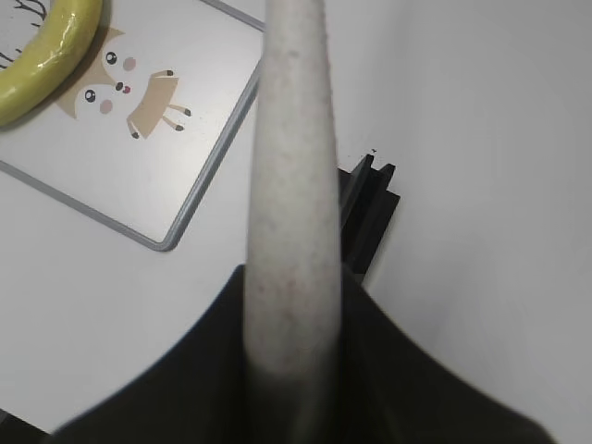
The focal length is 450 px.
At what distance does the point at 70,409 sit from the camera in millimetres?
400

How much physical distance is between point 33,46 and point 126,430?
40.8 centimetres

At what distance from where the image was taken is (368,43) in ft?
1.347

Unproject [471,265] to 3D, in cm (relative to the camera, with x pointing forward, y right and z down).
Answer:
(39.9, 15.2, 5.3)

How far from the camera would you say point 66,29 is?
1.236ft

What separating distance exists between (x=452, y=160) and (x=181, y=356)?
36.8 centimetres

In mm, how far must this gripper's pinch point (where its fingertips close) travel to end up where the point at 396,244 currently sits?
294

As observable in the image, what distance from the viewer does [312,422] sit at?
0.084 m

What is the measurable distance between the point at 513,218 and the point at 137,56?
362 millimetres

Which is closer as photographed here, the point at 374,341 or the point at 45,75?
the point at 374,341

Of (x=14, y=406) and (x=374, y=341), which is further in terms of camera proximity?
(x=14, y=406)

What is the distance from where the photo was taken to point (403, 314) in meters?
0.398

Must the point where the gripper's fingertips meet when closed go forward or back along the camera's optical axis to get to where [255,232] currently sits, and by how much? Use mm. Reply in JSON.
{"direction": "back", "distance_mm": 34}

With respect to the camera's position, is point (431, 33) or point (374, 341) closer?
point (374, 341)

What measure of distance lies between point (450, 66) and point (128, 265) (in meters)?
0.338

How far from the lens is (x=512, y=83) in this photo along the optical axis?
406 millimetres

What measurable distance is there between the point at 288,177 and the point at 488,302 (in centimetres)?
36.5

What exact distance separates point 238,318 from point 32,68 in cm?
38.0

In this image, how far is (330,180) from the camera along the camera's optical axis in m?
0.089

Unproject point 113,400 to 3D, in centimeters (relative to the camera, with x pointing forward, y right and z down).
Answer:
(6.5, -2.6, 2.8)

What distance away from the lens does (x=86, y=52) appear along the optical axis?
0.409m

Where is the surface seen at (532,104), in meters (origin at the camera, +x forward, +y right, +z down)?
(0.404, 0.207, -0.089)

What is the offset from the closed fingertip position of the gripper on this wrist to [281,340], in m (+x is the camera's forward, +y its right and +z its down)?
(-0.038, -0.002, -0.001)

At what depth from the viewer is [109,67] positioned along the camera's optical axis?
16.07 inches

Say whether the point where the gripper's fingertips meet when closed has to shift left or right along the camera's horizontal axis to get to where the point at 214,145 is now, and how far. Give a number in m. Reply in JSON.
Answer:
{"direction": "left", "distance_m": 0.073}
